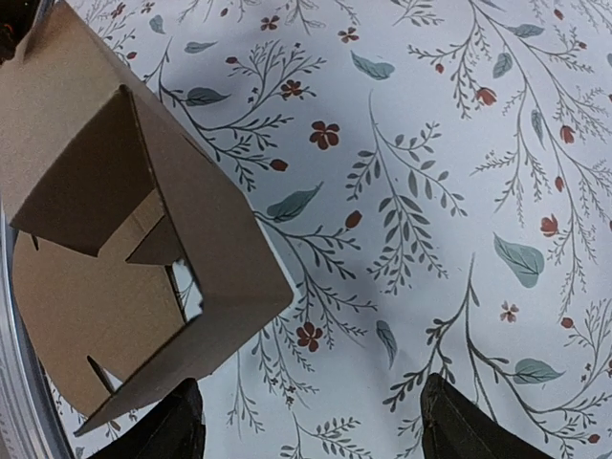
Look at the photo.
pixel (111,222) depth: 0.115 m
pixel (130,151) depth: 0.095 m
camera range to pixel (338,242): 0.160 m
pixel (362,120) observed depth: 0.165 m
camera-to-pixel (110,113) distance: 0.078 m
